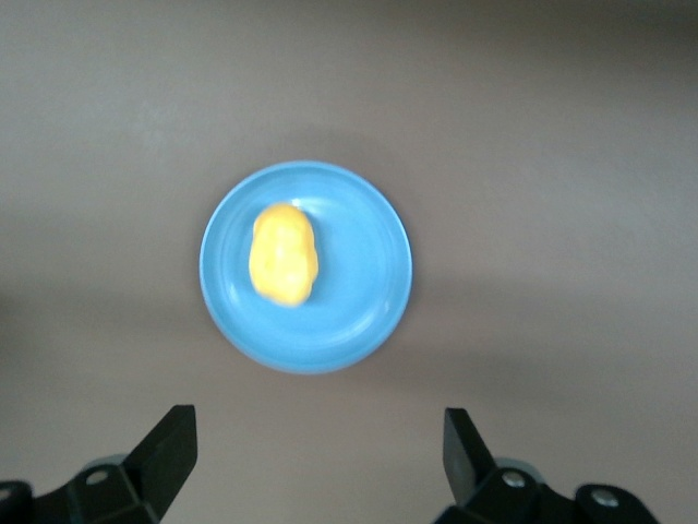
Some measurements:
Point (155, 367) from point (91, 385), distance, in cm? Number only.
7.2

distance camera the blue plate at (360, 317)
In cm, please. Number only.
41.7

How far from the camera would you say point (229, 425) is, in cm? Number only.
44.3

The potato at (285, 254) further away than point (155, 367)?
no

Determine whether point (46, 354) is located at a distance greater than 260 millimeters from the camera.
yes

